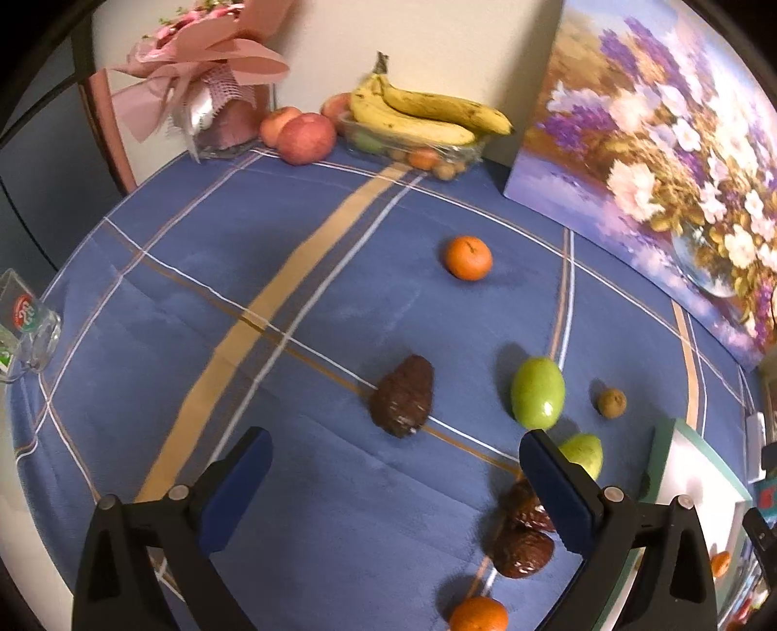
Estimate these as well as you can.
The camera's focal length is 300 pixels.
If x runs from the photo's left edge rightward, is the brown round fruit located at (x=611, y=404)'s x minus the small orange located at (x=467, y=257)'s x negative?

no

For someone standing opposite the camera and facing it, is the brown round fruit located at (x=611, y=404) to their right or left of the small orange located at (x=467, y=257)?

left

